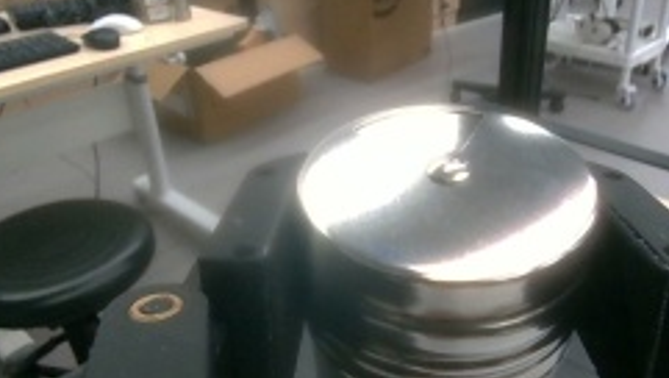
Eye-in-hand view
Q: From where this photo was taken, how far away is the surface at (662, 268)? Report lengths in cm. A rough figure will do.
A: 7
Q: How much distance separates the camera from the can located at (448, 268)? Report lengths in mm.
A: 61
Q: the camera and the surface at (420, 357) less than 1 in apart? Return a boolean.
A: false
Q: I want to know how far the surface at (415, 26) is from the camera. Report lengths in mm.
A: 2801
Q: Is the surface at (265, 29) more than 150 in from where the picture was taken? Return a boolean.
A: false
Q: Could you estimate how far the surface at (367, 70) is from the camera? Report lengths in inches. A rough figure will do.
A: 107
